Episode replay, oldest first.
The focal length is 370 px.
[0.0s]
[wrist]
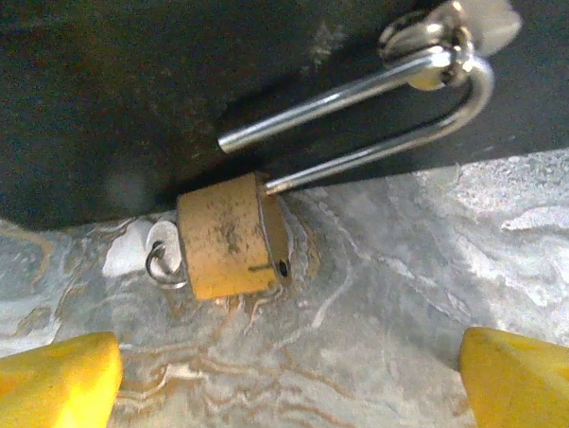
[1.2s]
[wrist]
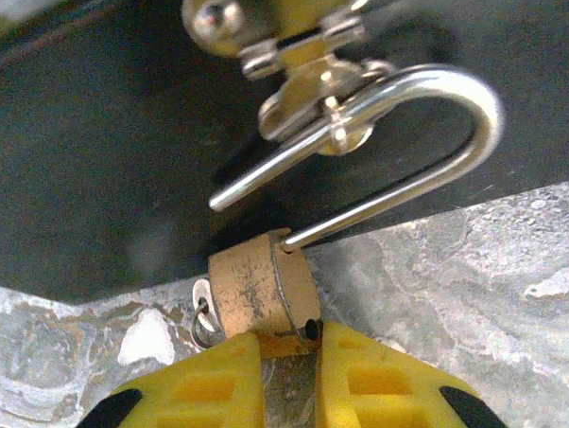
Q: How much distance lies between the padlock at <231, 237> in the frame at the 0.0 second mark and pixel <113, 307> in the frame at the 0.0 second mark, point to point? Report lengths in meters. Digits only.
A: 0.043
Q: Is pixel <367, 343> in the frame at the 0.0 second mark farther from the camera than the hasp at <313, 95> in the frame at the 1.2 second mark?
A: Yes
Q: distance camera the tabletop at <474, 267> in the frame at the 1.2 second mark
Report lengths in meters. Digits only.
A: 0.094
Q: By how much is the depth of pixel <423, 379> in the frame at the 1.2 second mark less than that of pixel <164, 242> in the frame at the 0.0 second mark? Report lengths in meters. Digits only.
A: 0.044
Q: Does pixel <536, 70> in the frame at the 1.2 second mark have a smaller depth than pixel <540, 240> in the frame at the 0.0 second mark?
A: Yes
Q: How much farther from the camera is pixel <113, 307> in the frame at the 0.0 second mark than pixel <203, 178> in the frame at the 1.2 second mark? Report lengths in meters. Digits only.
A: 0.033
